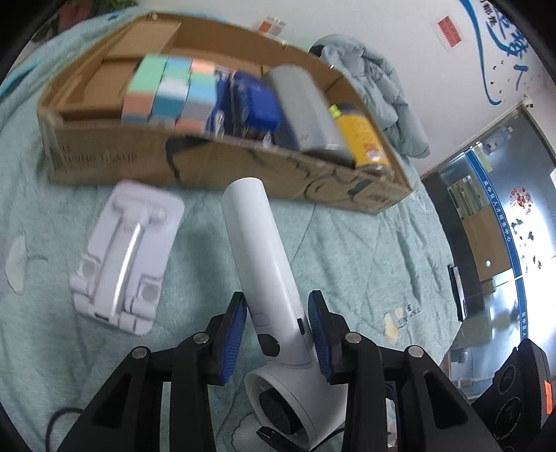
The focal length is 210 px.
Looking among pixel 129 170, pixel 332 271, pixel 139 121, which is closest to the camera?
pixel 139 121

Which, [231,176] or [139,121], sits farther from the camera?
[231,176]

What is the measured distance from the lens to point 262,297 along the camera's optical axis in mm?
109

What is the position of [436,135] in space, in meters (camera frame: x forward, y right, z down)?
(1.416, 1.500, -0.997)

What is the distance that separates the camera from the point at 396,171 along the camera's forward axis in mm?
304

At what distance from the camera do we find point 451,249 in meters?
1.933

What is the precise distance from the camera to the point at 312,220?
9.89 inches

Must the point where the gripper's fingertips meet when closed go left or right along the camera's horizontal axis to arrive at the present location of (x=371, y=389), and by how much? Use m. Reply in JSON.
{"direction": "right", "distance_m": 0.029}

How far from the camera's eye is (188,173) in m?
0.171

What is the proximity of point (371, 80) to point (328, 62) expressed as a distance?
0.141 m

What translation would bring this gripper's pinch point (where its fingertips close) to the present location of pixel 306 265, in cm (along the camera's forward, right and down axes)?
(9.2, 3.0, -0.9)

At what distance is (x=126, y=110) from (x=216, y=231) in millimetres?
129

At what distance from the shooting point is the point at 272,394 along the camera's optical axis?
0.093 m

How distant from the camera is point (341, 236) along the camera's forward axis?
0.267 m

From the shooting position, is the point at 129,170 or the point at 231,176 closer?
the point at 129,170

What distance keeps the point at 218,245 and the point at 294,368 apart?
0.398ft

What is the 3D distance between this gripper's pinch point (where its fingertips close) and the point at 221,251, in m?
0.076

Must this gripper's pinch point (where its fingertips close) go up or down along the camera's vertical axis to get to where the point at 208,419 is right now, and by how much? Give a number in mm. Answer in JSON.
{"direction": "down", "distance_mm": 18}

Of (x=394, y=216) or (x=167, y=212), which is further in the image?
(x=394, y=216)

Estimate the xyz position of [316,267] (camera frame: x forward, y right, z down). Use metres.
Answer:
(0.227, 0.042, 0.028)

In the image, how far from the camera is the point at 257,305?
0.363 ft

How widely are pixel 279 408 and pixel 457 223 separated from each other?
2.758 m

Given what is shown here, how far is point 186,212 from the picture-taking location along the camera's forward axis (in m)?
0.178

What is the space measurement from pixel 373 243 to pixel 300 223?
133 mm

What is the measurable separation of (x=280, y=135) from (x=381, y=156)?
5.17 inches

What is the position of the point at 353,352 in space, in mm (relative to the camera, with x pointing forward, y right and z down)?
(70, 29, 42)

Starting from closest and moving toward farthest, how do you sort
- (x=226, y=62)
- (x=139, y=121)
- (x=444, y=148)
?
(x=139, y=121) < (x=226, y=62) < (x=444, y=148)
